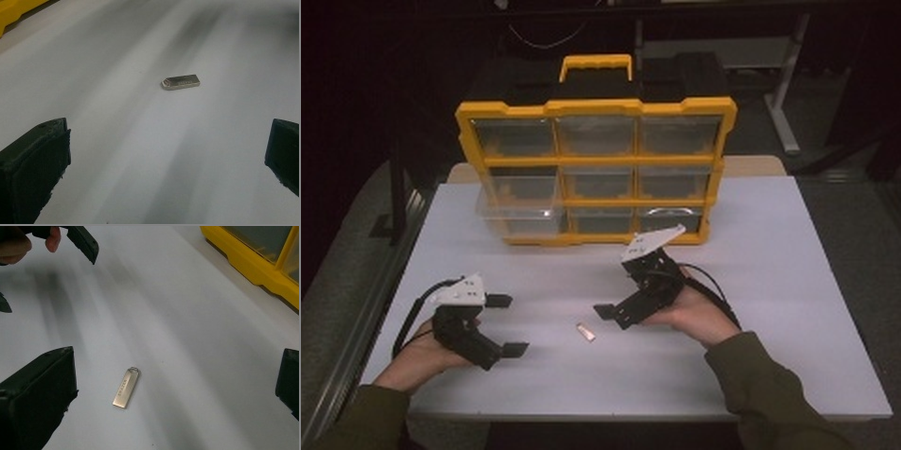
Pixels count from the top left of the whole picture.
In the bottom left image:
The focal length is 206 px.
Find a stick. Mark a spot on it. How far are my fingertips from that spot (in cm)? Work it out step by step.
Where the fingertips would meet: at (171, 349), depth ≈ 11.2 cm
Stick: at (126, 389), depth ≈ 18.8 cm
Ahead = object depth − fingertip depth = 18.8 − 11.2 = 7.6 cm
Right of the fingertips ≈ -3.5 cm
Down from the fingertips ≈ 4.1 cm
Straight-line distance = √(ahead² + right² + down²) = √(7.6² + (-3.5)² + 4.1²) = 9.3 cm
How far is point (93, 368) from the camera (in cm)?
20.6
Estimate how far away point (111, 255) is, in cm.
31.6
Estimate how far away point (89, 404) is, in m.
0.185
